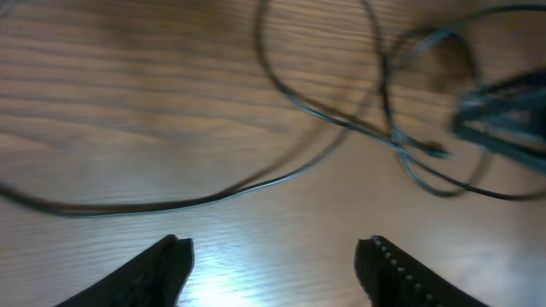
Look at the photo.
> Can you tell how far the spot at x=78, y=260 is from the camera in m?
0.202 metres
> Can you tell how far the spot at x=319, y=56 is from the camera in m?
0.254 metres
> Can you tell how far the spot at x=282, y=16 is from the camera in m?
0.238 metres
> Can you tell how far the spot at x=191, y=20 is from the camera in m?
0.213 metres
